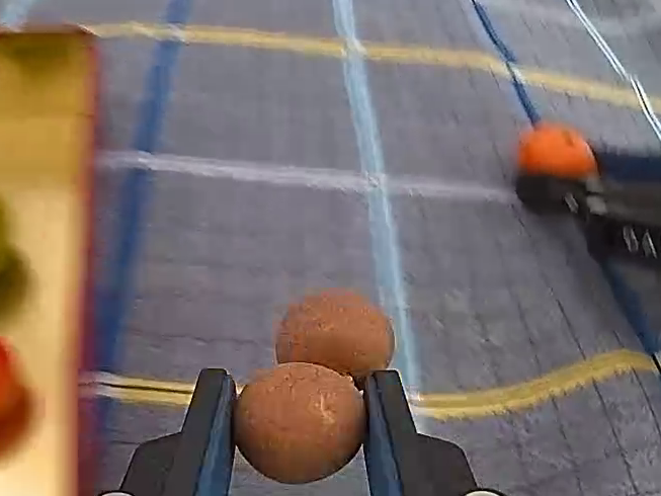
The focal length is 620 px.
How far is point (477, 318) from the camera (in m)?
0.232
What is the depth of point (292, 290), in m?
0.230
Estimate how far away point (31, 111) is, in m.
0.270
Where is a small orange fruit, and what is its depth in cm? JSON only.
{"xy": [549, 148], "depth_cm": 27.3}
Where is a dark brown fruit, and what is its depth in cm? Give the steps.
Pixel: (302, 417)
Opposite edges: (300, 362), (300, 483)
Apparent size = 483 − 362 = 121 px
Actual size ≈ 2.2 cm
Depth = focal length × actual size ÷ apparent size = 620 × 2.2 ÷ 121 = 11.3 cm
